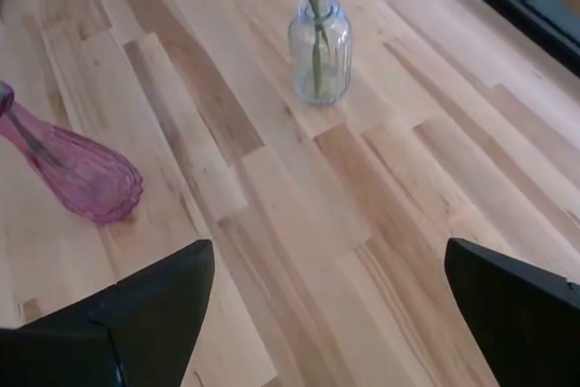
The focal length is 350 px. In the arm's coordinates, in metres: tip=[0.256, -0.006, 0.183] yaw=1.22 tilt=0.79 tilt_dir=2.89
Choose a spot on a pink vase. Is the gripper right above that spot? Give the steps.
Pink vase: at (70, 167)
Spot straight below the gripper: (340, 316)
Error right in the picture: about -0.215 m
Error up in the picture: about 0.110 m
Picture right, in the arm's axes = (cos(yaw), sin(yaw)) = (cos(1.22), sin(1.22)) = (0.344, 0.939)
Picture up, in the arm's axes = (-sin(yaw), cos(yaw)) = (-0.939, 0.344)
Move = error right * picture right + error up * picture up = -0.215 * (0.344, 0.939) + 0.110 * (-0.939, 0.344) = (-0.177, -0.164) m
Goal = tip + move = (0.256, -0.006) + (-0.177, -0.164) = (0.079, -0.170) m
Distance to move = sqrt((-0.177)^2 + (-0.164)^2) = 0.241 m
Lined up (within 0.02 m)? 0.241 >= 0.02, so no
